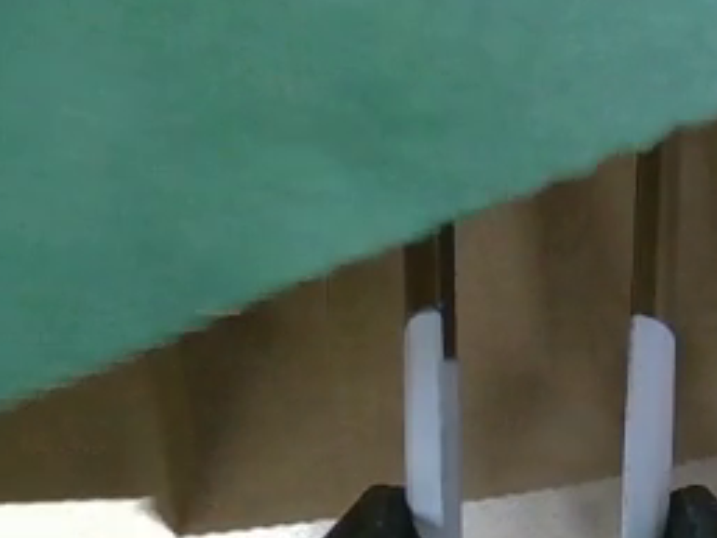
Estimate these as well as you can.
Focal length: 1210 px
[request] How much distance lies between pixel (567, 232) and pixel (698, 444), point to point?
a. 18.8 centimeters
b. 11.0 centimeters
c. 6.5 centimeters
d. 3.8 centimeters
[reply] d
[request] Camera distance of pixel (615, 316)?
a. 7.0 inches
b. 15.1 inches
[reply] a
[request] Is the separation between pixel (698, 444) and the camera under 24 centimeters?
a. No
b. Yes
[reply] b
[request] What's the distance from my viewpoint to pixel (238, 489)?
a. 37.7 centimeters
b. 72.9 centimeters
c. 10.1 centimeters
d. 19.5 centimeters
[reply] d
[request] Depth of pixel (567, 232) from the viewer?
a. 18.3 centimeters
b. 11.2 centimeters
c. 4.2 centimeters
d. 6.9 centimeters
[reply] a
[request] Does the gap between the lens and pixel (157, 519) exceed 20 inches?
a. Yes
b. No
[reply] b
